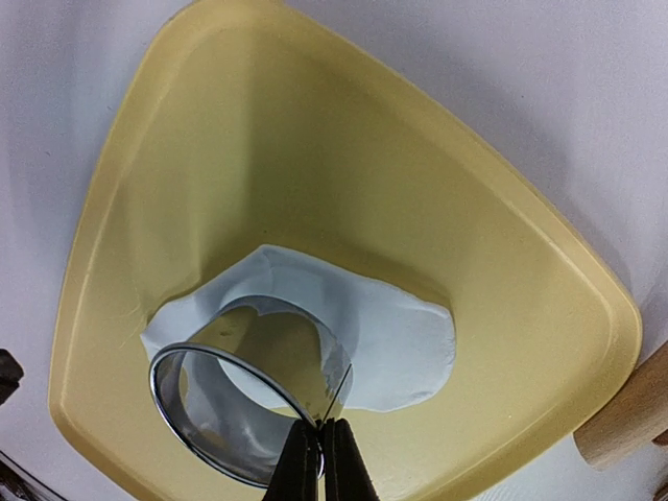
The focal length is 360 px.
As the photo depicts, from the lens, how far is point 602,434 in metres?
0.10

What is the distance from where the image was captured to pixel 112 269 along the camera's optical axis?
150 mm

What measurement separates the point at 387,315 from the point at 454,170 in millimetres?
55

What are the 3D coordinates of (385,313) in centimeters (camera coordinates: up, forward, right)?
(-2.2, 12.5, 2.1)

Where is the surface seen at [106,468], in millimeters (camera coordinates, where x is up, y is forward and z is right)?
(-167, 206, -169)

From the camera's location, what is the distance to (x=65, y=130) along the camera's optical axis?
135 mm

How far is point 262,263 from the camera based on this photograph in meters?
0.13

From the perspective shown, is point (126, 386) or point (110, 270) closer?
point (110, 270)

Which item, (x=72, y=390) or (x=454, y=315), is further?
(x=72, y=390)

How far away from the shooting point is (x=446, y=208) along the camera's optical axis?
0.371ft

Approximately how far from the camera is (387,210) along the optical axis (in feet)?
0.39

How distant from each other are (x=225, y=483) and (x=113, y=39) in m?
0.25

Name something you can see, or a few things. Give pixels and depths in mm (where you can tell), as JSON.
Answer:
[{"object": "yellow board", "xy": [313, 158], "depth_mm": 117}, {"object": "metal ring", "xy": [224, 418]}]

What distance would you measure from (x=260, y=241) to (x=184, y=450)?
5.80 inches

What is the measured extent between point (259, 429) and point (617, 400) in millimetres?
145

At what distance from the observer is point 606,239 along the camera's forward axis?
105 mm

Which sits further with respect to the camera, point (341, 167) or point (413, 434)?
point (413, 434)

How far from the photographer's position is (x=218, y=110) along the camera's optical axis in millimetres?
118
